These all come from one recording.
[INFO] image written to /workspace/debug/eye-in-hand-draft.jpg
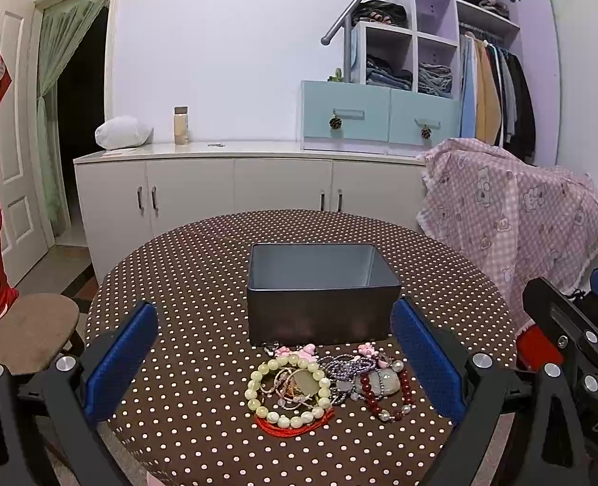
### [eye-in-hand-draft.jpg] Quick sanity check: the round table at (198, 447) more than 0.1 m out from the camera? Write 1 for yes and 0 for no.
1

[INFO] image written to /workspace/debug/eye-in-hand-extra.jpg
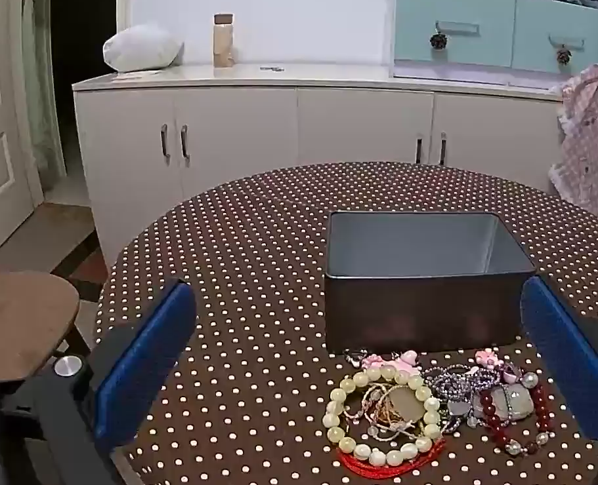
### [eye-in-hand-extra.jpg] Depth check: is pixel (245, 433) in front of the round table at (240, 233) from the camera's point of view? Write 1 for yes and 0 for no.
1

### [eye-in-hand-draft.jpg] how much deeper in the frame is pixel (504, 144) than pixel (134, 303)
0.783 m.

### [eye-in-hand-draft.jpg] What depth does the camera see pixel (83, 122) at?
1.607 m.

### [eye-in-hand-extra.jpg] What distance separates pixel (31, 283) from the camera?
0.752 m.

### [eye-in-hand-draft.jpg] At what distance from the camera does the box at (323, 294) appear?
0.245 m.

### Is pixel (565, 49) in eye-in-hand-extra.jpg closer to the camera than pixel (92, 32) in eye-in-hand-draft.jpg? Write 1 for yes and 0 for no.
1

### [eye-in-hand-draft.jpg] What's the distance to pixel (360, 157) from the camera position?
1.066 m.

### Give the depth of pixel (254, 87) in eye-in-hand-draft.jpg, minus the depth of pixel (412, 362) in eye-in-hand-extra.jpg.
1.070 m.

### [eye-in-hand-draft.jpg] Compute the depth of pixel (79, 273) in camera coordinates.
1.476 m.

